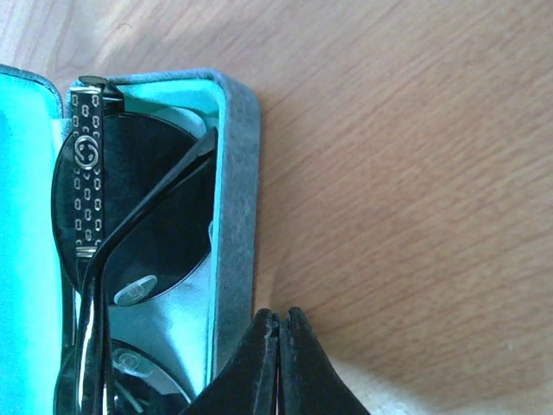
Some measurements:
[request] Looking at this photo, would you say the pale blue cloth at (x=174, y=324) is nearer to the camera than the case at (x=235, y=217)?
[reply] No.
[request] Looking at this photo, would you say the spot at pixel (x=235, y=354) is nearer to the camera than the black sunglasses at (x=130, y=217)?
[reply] Yes.
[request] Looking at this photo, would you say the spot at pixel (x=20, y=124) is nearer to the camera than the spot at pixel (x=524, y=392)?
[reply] No.
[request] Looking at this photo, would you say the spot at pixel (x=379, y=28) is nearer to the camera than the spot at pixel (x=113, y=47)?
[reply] Yes.
